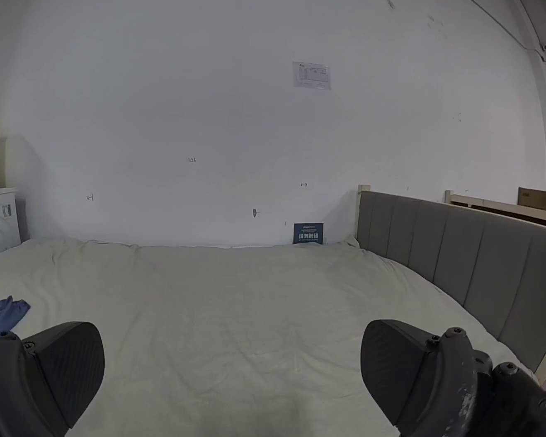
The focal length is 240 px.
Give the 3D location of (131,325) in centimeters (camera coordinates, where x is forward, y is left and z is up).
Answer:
(47.9, 34.5, -27.6)

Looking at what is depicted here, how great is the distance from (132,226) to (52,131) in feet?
2.799

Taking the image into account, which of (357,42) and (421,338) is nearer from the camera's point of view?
(421,338)

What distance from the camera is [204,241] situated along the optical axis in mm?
1243

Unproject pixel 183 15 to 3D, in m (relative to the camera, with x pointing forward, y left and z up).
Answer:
(0.972, 0.474, 1.205)

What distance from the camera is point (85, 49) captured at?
88.2 cm

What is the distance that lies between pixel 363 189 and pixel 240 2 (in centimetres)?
133.8

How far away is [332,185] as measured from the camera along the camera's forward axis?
131.4 cm

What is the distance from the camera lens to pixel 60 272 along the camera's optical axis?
0.633 m

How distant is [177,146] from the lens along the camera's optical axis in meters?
1.130

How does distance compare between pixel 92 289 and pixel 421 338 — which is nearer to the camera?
pixel 421 338

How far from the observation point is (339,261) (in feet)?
3.278

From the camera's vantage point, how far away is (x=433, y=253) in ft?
2.264

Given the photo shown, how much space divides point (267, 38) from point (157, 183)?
104.7 cm

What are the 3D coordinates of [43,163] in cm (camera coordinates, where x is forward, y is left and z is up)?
(97.1, 144.2, 34.5)

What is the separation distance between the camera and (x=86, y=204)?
108.3cm

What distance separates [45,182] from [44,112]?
18.75 inches

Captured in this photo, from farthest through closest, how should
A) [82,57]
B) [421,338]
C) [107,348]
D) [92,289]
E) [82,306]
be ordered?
[82,57] > [92,289] > [82,306] > [107,348] > [421,338]

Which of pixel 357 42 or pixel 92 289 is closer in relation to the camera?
pixel 92 289

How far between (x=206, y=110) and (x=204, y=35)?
481mm

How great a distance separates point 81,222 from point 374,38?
2238 millimetres

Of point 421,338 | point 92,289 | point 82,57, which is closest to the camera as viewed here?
point 421,338

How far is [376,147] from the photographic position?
132.2 centimetres
